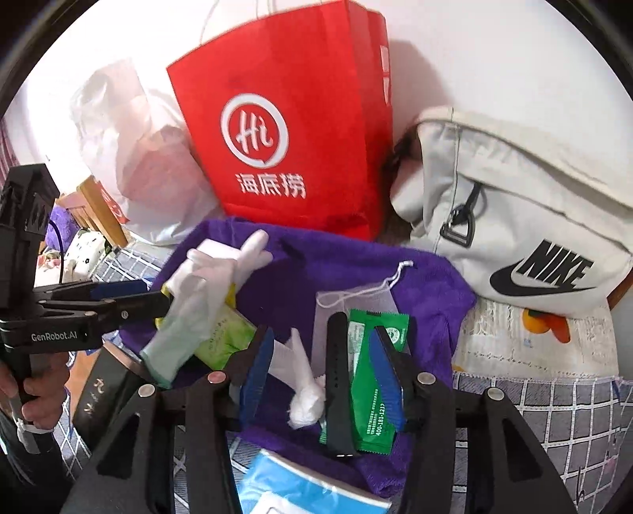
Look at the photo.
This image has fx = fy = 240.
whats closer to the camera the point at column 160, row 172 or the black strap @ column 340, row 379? the black strap @ column 340, row 379
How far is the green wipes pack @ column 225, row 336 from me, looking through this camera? 19.6 centimeters
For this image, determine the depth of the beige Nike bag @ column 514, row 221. 16.0 centimeters
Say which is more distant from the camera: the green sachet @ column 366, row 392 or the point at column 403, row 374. the green sachet @ column 366, row 392
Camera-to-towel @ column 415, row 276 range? 23.0 centimeters
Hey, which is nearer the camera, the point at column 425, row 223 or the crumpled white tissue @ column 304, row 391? the crumpled white tissue @ column 304, row 391
